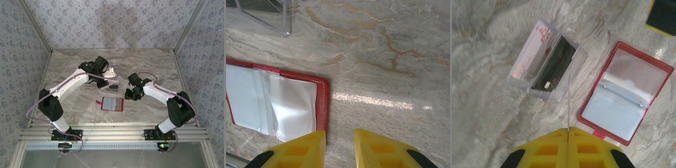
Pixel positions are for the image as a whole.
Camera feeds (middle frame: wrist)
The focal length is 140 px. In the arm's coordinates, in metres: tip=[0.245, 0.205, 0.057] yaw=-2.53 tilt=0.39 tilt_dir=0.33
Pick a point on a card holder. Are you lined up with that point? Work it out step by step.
Card holder: pixel (322, 98)
Spot straight below the gripper: (356, 105)
Gap right in the image ≈ -0.033 m
Gap up in the image ≈ 0.006 m
Image right, in the arm's axes = (cos(yaw), sin(yaw)) = (cos(-2.53), sin(-2.53)) = (-0.819, -0.574)
Image up, in the arm's axes = (-sin(yaw), cos(yaw)) = (0.574, -0.819)
Move = gap right · image right + gap up · image up = -0.033 · (-0.819, -0.574) + 0.006 · (0.574, -0.819) = (0.030, 0.014) m
Goal = tip + move = (0.245, 0.205) + (0.030, 0.014) = (0.275, 0.219) m
Length of the move = √(0.030² + 0.014²) = 0.033 m
Lined up (within 0.02 m)? 0.033 ≥ 0.02, so no
